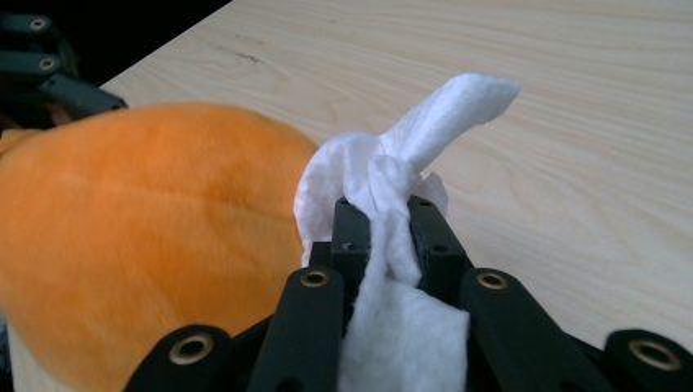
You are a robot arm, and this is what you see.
Camera distance of the plush at 139,237? Use metres. A rough figure will do.
0.11

Based on this photo, what's the distance between the spot at 131,170 and the spot at 599,149? Use metres. A rough figure will do.
0.20

Answer this for the image: the spot at 633,164 closer to the camera than the wipe at 384,188? Answer yes or no.
no

